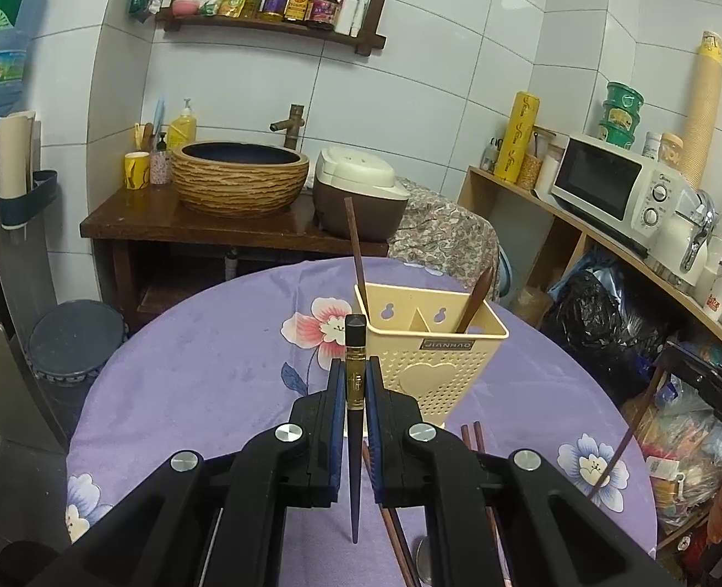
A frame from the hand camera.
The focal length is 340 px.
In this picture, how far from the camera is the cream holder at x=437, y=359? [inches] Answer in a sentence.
It's 11.6 inches away.

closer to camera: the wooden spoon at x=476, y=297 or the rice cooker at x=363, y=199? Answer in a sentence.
The wooden spoon is closer.

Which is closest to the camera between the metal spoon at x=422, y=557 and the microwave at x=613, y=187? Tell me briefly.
Should be the metal spoon.

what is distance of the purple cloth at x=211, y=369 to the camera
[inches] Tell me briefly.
Estimated at 14.5 inches.

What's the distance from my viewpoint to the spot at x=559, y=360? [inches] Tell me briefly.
Roughly 21.6 inches.

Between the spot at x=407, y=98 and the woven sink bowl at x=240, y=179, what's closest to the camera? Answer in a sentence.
Pretty sure it's the woven sink bowl at x=240, y=179.

